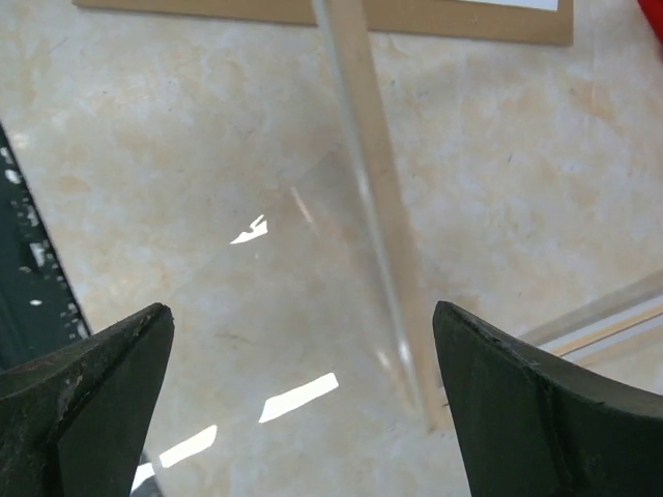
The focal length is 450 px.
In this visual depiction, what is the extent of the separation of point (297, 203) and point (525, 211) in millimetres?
190

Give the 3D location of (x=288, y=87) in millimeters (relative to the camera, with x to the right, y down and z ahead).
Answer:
(-35, -128, 354)

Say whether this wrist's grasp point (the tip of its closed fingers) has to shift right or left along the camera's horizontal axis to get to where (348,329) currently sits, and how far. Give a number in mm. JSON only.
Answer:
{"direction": "right", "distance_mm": 23}

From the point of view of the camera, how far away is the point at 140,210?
0.33 metres

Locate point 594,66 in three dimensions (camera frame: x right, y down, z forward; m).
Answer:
(0.226, -0.157, 0.393)

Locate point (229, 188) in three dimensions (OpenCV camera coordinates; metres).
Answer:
(-0.079, -0.046, 0.344)

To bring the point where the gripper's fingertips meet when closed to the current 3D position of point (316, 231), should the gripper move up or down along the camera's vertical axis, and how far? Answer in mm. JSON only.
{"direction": "up", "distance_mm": 35}

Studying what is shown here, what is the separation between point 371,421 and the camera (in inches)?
13.90

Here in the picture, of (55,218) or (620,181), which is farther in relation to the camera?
(620,181)

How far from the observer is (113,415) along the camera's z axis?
10.1 cm

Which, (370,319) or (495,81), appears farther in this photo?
(495,81)

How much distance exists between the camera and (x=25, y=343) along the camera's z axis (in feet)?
1.04

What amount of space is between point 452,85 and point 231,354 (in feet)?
0.92

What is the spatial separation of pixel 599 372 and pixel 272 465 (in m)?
0.28

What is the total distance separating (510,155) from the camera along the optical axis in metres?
0.38

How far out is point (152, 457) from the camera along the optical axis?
0.33 meters

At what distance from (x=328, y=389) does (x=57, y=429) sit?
285 mm

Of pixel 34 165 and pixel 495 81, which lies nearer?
pixel 34 165

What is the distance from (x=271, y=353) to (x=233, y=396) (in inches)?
1.70

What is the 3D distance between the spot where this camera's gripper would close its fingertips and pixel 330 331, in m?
0.21

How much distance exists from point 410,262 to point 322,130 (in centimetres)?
12.6

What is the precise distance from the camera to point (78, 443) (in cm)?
8.6

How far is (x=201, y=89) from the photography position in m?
0.34

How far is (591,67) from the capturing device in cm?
39.3

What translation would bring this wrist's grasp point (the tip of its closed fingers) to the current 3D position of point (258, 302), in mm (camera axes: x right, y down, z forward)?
(-47, 21, 195)
